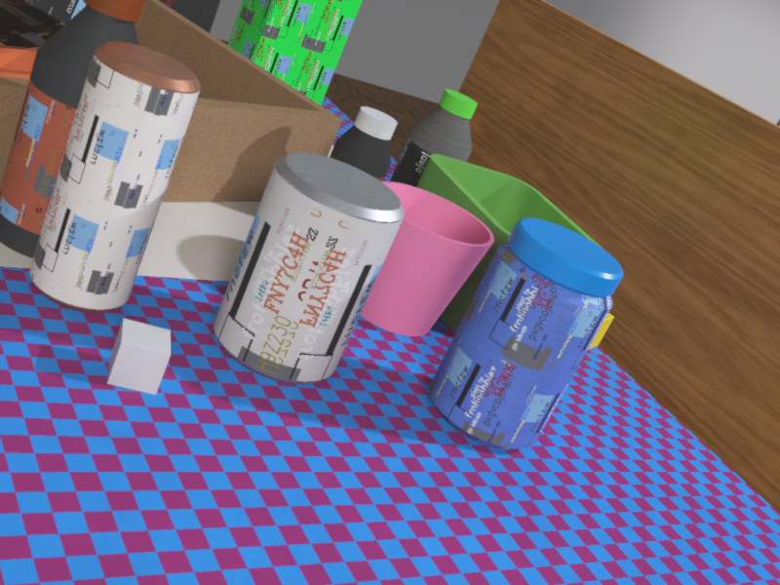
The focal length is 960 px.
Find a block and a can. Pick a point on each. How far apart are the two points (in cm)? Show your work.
Block: at (139, 357), depth ≈ 45.7 cm
Can: at (113, 176), depth ≈ 47.2 cm
Difference across the image ≈ 8.9 cm
Depth difference = 47.2 - 45.7 = 1.5 cm
Total distance = √(difference across the image² + depth difference²) = √(8.9² + 1.5²) = 9.0 cm
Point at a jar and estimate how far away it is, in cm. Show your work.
Position in the image: (525, 334)
Opposite edges: (473, 440), (576, 233)
Size in the image = √((576 - 473)² + (440 - 233)²) = 231 px
Physical size ≈ 13.3 cm
Depth = focal length · physical size / size in the image = 960 · 13.3 / 231 = 55.3 cm
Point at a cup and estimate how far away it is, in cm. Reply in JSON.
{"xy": [424, 262], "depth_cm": 61.1}
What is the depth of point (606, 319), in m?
0.756
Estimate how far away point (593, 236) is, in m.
1.129
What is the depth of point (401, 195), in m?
0.672
